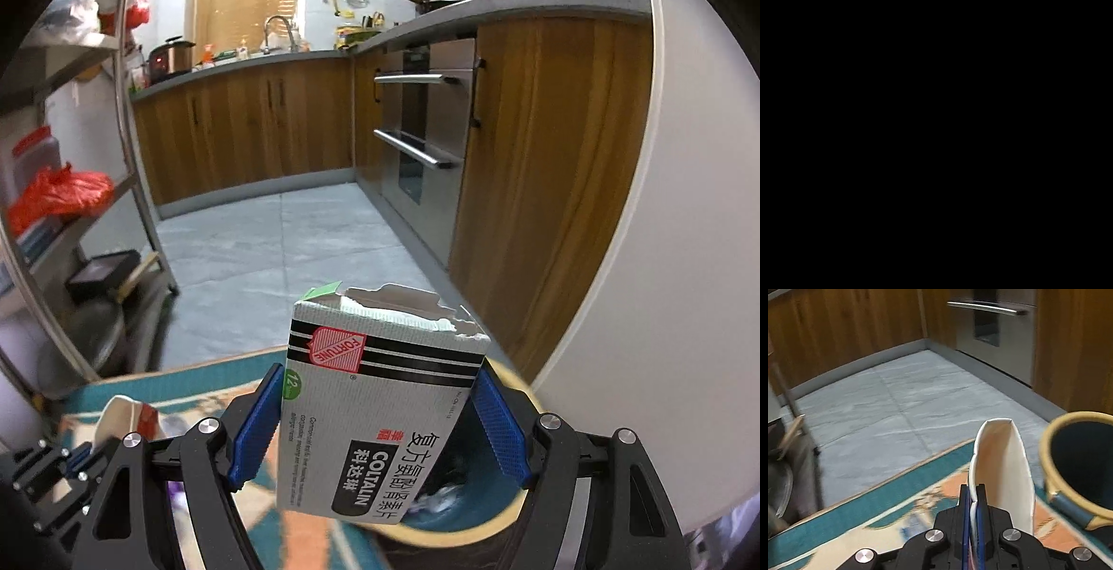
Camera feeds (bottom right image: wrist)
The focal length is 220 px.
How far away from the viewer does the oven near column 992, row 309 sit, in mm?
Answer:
743
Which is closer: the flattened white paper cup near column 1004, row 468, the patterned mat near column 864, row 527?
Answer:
flattened white paper cup
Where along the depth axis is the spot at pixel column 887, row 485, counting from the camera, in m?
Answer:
0.364
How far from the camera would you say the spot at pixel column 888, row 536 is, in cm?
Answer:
29.1
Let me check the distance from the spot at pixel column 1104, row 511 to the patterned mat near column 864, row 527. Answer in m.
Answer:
0.344
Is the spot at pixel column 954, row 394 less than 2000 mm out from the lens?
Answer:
Yes
